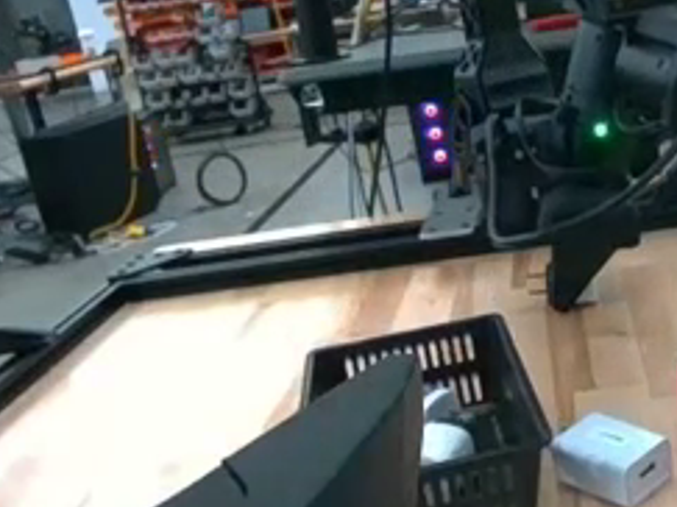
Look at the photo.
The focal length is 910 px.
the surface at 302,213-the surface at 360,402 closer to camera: surface at 360,402
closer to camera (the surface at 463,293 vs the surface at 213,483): surface at 213,483
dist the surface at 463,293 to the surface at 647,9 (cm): 26.6
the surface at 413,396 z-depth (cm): 9.6
